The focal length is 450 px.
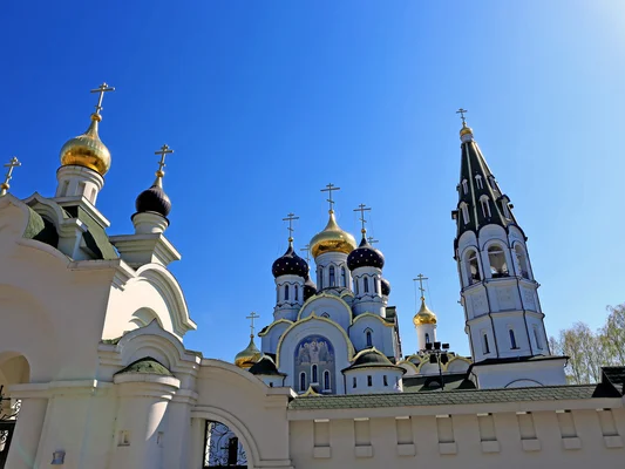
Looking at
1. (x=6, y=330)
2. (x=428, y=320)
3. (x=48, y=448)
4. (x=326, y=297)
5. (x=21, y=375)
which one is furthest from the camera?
(x=428, y=320)

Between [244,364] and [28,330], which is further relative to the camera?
[244,364]

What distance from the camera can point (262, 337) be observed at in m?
29.7

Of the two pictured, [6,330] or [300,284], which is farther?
[300,284]

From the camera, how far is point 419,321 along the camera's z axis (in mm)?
43123

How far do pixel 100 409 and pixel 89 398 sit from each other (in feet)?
0.79

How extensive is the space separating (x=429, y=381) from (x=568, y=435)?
2034cm

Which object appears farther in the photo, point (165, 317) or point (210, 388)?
point (165, 317)

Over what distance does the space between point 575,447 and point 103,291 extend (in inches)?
307

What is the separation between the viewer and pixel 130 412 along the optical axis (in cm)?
679

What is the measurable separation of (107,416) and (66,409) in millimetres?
608

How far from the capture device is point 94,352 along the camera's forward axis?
720 centimetres

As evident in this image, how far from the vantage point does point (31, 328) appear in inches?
306

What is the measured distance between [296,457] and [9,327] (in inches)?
211

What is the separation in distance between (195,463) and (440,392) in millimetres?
4178

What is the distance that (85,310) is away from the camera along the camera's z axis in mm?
7559

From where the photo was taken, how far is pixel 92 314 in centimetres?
750

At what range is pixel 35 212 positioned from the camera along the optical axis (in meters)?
8.38

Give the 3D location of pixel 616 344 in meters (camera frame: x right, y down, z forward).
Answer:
(16.29, 5.88, 23.65)

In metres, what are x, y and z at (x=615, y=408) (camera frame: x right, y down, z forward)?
(4.58, 2.64, 6.68)

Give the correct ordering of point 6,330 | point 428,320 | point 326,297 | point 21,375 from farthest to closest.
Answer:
point 428,320, point 326,297, point 21,375, point 6,330

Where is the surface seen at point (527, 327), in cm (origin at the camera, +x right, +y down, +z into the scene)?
(908, 394, 1874)

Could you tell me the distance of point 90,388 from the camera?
6.86m
